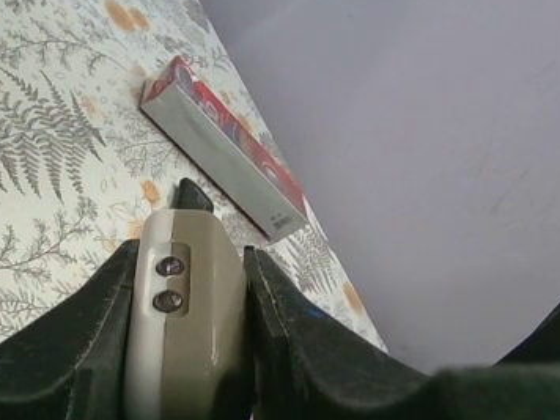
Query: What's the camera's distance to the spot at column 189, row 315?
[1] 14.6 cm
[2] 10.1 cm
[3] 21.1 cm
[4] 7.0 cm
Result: 2
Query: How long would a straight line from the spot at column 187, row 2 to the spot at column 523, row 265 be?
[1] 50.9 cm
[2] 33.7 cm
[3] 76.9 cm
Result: 1
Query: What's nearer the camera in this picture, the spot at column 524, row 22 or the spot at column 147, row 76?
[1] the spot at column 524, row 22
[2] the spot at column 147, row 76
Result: 2
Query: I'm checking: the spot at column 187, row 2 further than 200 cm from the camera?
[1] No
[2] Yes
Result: 1
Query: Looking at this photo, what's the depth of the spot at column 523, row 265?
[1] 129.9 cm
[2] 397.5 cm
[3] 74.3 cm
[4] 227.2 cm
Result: 3
